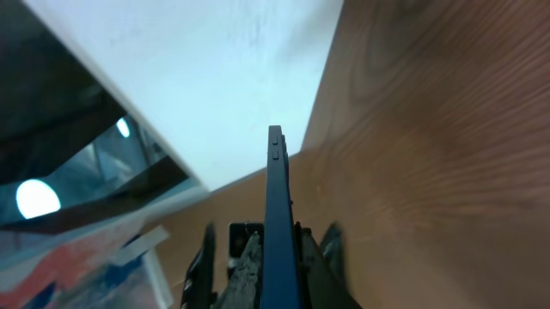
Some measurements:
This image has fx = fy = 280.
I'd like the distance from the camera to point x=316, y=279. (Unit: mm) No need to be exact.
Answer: 66 mm
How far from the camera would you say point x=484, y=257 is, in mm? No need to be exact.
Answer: 358 mm
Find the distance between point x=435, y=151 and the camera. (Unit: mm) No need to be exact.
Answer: 361 mm
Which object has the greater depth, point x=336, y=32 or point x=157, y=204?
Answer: point x=157, y=204
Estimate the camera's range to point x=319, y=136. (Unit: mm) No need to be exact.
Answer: 738 mm
